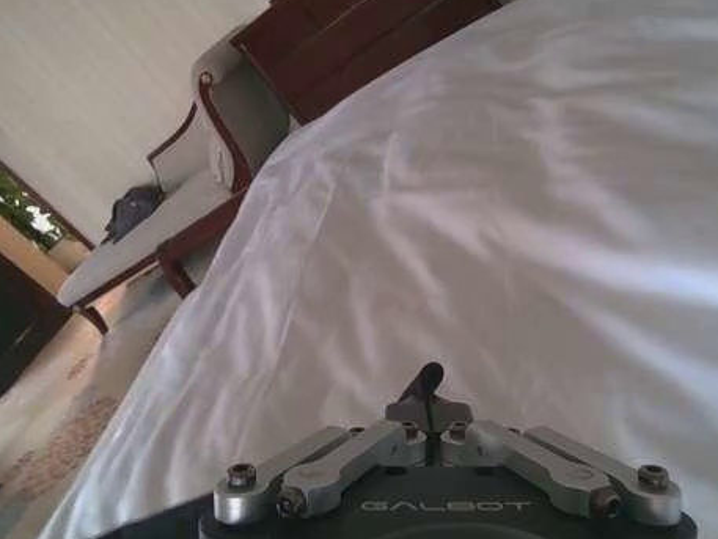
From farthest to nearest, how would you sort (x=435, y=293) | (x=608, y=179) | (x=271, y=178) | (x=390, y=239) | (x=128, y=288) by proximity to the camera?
(x=128, y=288) → (x=271, y=178) → (x=390, y=239) → (x=435, y=293) → (x=608, y=179)

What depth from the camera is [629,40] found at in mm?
776

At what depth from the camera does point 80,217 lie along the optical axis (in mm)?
4392

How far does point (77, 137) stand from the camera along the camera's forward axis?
4017 mm

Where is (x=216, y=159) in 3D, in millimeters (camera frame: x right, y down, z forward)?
(-737, -570, 3239)

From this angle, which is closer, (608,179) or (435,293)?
(608,179)

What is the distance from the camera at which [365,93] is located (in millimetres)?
1452

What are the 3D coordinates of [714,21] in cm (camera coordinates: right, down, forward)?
(40.9, -28.6, 68.0)

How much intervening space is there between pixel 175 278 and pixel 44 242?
158.53 inches

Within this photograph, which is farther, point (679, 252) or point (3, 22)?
point (3, 22)

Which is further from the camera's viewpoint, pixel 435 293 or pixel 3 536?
pixel 3 536

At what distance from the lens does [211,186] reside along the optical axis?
3.41 metres

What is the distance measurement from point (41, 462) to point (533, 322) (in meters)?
3.12

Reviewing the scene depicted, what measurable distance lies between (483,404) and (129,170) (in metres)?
4.01

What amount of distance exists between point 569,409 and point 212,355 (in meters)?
0.60

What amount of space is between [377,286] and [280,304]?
18.7 centimetres

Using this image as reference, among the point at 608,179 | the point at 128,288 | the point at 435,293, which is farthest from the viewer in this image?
the point at 128,288

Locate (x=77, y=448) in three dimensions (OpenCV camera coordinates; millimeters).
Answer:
(-1274, 816, 2852)

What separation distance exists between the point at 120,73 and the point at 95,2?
39.6 centimetres

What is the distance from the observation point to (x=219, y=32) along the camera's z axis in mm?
3468

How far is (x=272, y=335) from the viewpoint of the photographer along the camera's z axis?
2.666ft

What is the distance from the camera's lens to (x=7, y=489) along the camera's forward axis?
3.03 meters

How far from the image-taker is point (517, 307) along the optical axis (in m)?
0.55
